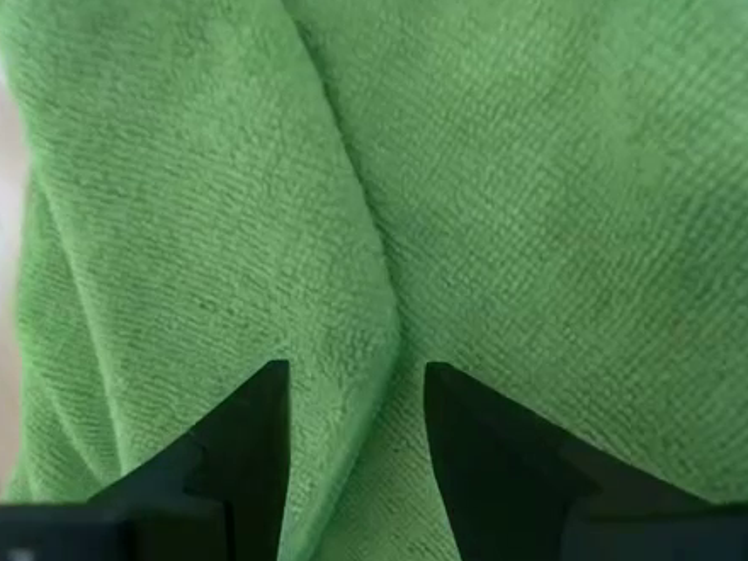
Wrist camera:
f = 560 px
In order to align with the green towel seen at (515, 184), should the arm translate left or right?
My answer: right.
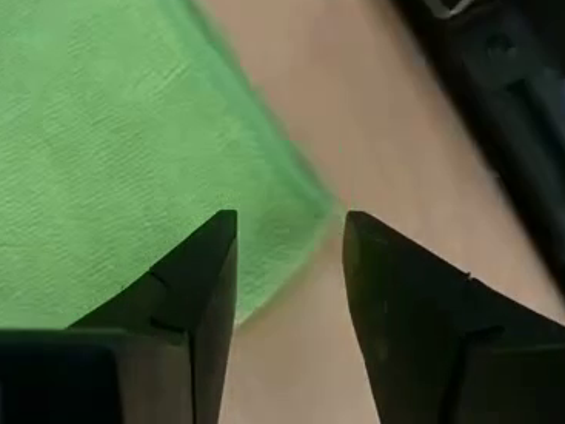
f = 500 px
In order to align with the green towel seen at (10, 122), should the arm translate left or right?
My answer: left.
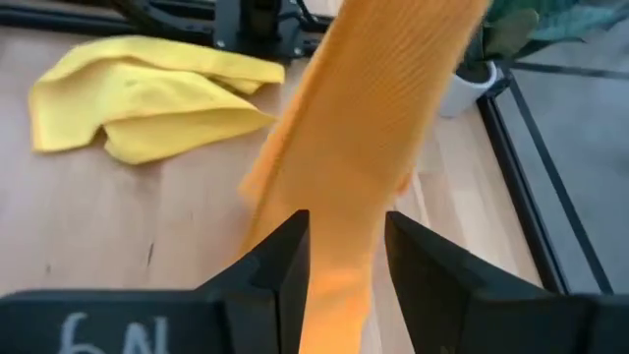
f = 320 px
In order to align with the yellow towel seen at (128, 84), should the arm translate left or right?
My answer: left.
